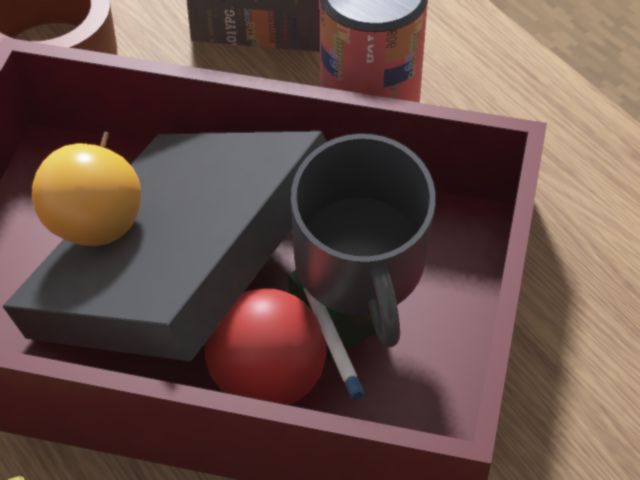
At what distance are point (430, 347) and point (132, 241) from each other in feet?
0.65

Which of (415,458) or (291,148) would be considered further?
(291,148)

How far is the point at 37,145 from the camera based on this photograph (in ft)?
3.06

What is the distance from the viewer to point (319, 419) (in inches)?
27.53

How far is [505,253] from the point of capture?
2.840 ft

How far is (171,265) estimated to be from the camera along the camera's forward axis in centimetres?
75.8

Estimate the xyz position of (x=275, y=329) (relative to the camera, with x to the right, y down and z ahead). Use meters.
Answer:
(-0.026, 0.051, 0.739)

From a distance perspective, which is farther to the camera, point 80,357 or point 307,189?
point 80,357

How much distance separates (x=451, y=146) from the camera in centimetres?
86.4

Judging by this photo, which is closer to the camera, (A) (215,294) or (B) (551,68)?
(A) (215,294)

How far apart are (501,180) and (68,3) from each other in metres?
0.37

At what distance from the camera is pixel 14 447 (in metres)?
0.78

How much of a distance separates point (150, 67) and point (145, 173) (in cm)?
7.5

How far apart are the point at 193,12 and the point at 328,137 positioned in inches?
6.92

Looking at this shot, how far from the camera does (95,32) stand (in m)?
0.94

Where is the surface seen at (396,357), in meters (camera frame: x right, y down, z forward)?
(0.048, 0.074, 0.812)

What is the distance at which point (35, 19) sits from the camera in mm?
1014
